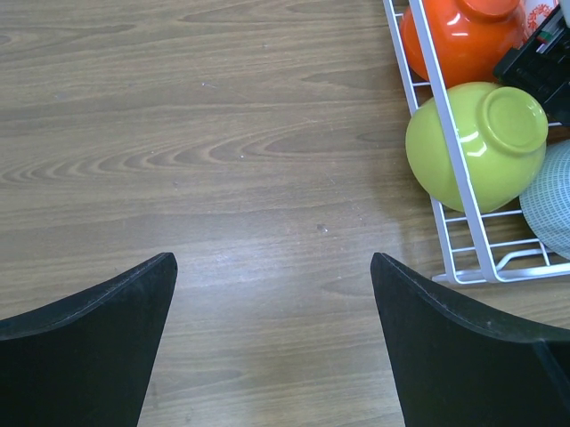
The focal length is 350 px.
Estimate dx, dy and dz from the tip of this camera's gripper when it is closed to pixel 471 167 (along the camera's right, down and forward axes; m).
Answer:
(0.144, -0.056, 0.110)

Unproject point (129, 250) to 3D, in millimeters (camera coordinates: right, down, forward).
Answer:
(-151, 31, 333)

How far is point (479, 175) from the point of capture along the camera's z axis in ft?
0.86

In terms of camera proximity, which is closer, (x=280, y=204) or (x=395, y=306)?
(x=395, y=306)

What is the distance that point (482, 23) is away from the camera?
0.931ft

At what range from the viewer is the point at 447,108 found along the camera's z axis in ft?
0.83

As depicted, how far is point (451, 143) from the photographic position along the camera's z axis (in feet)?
0.84

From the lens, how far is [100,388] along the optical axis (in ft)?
0.30

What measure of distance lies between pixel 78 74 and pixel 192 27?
135mm

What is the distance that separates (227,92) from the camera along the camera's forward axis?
0.37 m

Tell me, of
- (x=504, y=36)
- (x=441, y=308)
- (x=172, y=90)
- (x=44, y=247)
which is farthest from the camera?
(x=172, y=90)

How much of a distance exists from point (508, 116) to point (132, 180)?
333 millimetres

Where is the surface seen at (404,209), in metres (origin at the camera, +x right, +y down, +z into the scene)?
(0.117, -0.008, 0.345)

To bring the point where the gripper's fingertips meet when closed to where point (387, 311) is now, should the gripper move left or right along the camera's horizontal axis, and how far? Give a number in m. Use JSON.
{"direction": "right", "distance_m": 0.043}

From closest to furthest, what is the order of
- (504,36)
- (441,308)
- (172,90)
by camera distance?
1. (441,308)
2. (504,36)
3. (172,90)

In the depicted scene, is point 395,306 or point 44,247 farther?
point 44,247

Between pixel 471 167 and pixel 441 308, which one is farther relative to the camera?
pixel 471 167

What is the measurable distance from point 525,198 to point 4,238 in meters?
0.48

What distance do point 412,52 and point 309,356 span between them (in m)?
0.29

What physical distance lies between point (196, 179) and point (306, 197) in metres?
0.11

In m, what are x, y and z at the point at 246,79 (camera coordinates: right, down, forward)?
(-0.044, -0.149, 0.375)

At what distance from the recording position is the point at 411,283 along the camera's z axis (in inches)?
4.15

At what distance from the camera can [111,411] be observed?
0.10 m

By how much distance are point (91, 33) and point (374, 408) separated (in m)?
0.48

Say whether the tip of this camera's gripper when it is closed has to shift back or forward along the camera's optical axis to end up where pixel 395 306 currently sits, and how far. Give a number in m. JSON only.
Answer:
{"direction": "back", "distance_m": 0.032}

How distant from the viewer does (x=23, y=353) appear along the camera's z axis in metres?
0.07

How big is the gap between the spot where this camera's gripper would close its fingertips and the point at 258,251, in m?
0.19
